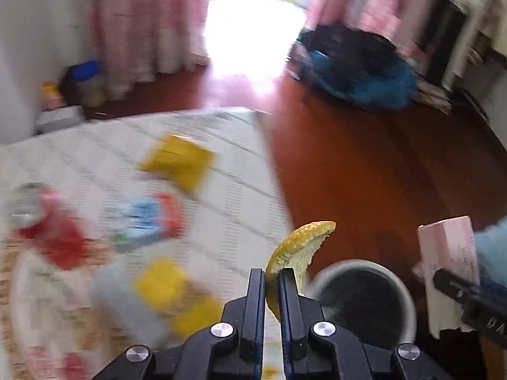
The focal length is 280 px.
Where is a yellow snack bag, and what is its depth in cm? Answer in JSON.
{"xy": [179, 161], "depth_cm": 33.1}
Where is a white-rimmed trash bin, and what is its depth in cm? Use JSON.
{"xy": [366, 303], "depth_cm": 60.3}
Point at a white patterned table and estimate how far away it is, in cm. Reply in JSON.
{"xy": [45, 169], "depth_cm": 32.8}
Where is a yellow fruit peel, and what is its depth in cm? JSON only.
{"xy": [300, 251], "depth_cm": 13.7}
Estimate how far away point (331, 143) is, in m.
1.069
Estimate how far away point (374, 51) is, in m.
1.019
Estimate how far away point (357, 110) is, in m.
1.226
